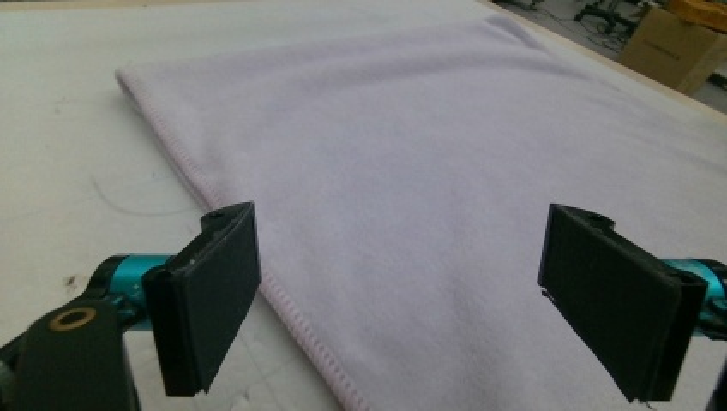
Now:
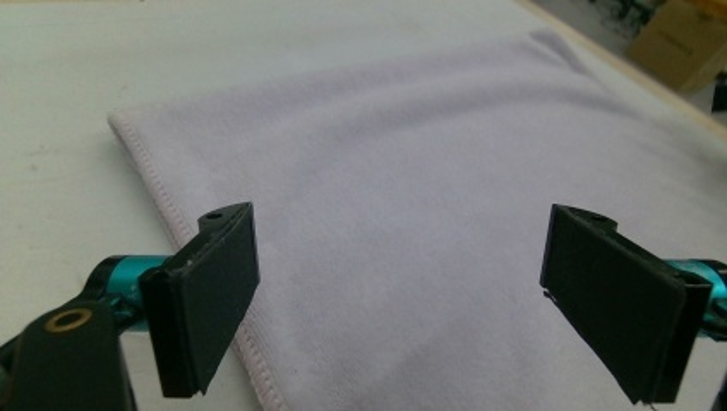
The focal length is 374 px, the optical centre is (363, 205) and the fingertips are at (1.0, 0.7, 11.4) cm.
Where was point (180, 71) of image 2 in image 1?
[175, 48]
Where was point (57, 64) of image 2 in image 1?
[74, 47]
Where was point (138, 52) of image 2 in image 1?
[140, 38]
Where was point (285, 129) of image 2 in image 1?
[260, 83]
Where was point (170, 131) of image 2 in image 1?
[166, 82]
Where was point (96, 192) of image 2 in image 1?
[108, 125]
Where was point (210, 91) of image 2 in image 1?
[198, 59]
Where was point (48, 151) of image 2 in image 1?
[69, 101]
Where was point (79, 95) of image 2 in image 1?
[92, 65]
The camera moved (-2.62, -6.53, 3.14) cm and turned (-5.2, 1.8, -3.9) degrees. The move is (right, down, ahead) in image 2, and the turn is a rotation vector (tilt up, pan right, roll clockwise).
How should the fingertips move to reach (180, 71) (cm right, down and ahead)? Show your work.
Same point in image 1: (175, 48)
Lens distortion: small
With the camera's turn undone = (175, 48) rotated by (5.2, -1.8, 3.9) degrees = (164, -11)
Disparity in y = -11 - 71 = -82 px
Pixels from centre = -11 - 205 = -216 px
Depth = (focal length · move down - pixels from centre · move ahead) / disparity = (374 · (-6.53) - (-216) · 3.14) / (-82) = (-2442.22 - (-678.24)) / (-82) = -1763.98 / (-82) = 21.5 cm
Right of the camera = (x - centre x) · depth / focal length = (180 - 363) · 21.5 / 374 = -10.5 cm
Down from the camera = (y - centre y) · depth / focal length = (71 - 205) · 21.5 / 374 = -7.7 cm
Offset = (right, down, depth) - fingertips = (-10.5, -7.7, 21.5) - (1.0, 0.7, 11.4) = (-11.5, -8.4, 10.1) cm
Between the fingers? no
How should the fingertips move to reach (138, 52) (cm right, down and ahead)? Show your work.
Same point in image 1: (140, 38)
Lens distortion: small
With the camera's turn undone = (140, 38) rotated by (5.2, -1.8, 3.9) degrees = (126, -25)
Disparity in y = -25 - 52 = -77 px
Pixels from centre = -25 - 205 = -230 px
Depth = (focal length · move down - pixels from centre · move ahead) / disparity = (374 · (-6.53) - (-230) · 3.14) / (-77) = (-2442.22 - (-722.2)) / (-77) = -1720.02 / (-77) = 22.3 cm
Right of the camera ≈ -13.6 cm
Down from the camera ≈ -9.3 cm
Offset = (right, down, depth) - fingertips = (-13.6, -9.3, 22.3) - (1.0, 0.7, 11.4) = (-14.6, -10.0, 10.9) cm
Between the fingers? no
